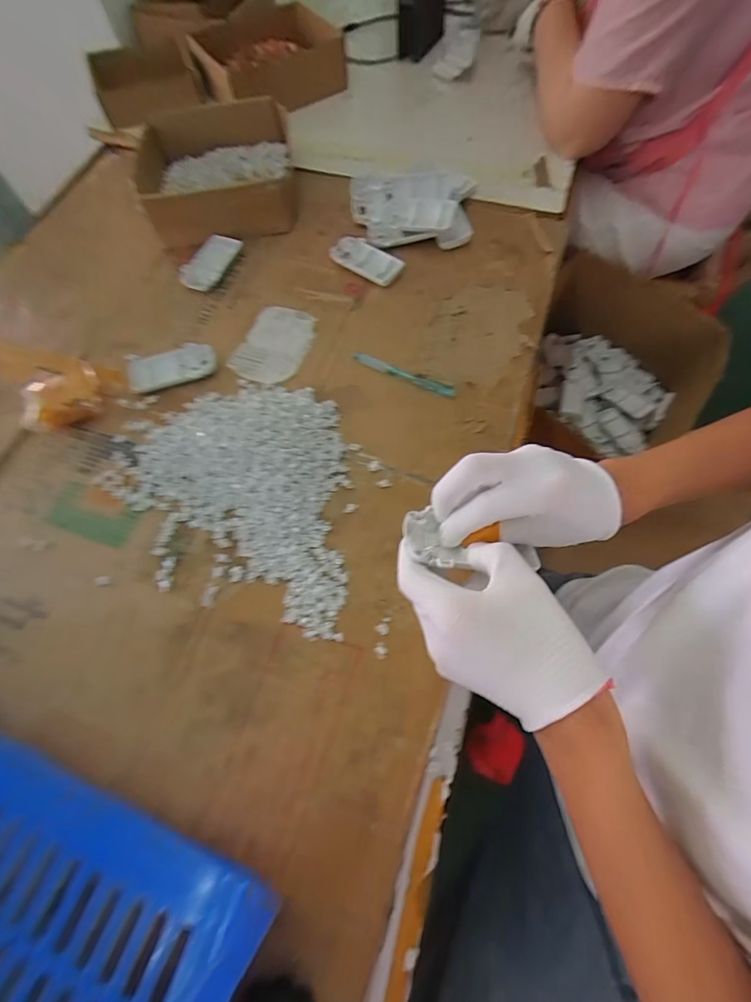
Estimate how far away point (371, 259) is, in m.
0.572
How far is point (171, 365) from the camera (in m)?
0.515
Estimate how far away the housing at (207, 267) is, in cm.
58.8
